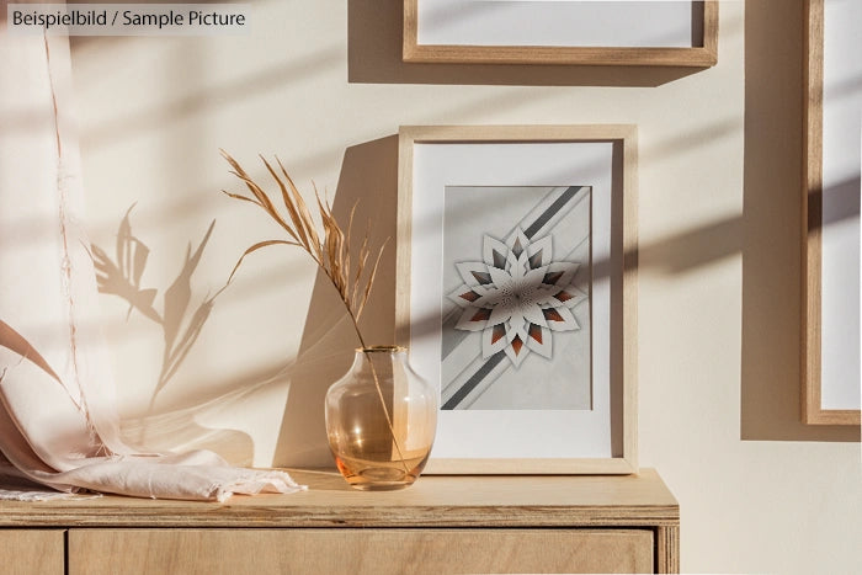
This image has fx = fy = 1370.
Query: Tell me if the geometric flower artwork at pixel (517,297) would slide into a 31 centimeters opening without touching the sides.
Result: yes
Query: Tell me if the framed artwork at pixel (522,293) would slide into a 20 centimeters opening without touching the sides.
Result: no
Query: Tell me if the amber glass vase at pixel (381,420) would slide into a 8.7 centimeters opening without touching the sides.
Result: no
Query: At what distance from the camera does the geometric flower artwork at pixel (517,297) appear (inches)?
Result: It's 69.5 inches away.
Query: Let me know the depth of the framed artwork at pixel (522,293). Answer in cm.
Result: Approximately 176.5 centimeters.
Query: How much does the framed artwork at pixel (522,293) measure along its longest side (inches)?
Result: Approximately 17.8 inches.
